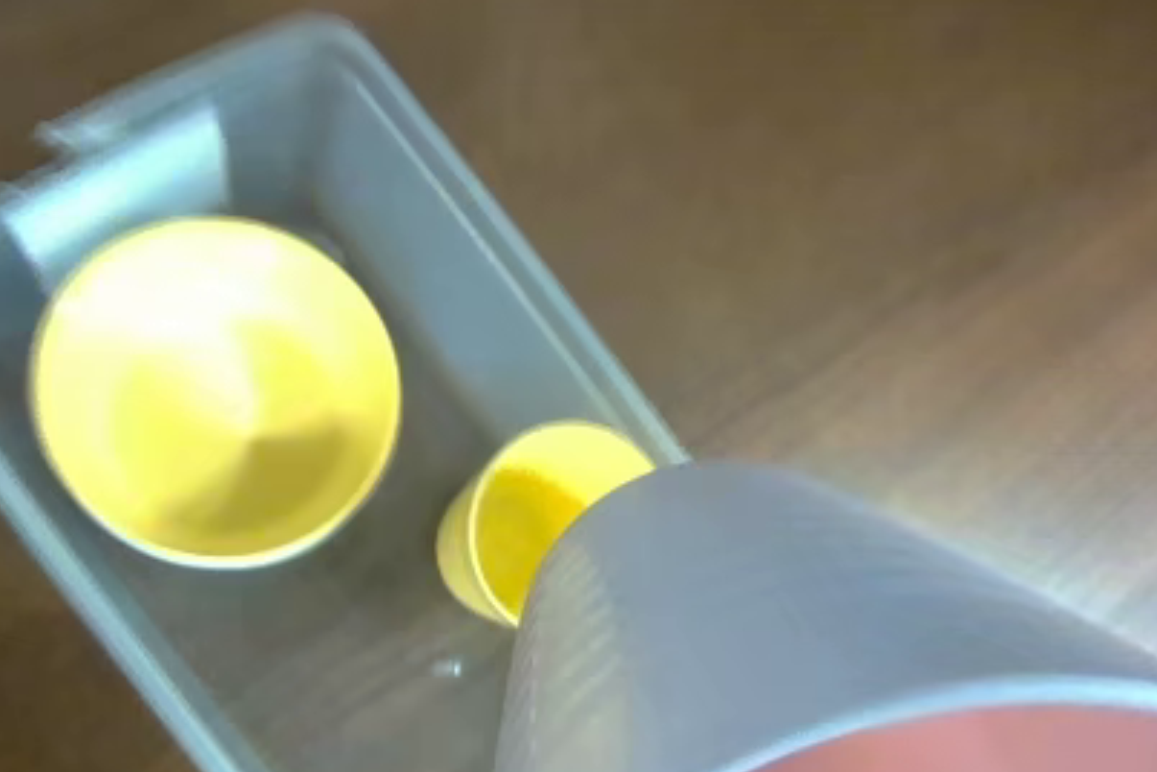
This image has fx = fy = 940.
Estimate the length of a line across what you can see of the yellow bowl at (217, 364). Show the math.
Physical size ≈ 12.3 cm
Edge pixels: (30, 393), (398, 393)
Size in the image = 398 − 30 = 368 px
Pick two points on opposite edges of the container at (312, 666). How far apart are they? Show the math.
Physical size ≈ 19.1 cm
Edge pixels: (75, 609), (534, 256)
Size in the image = √((534 − 75)² + (609 − 256)²) = 579 px
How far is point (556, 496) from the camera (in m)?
0.33
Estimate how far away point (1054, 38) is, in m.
0.55
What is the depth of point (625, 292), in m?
0.45
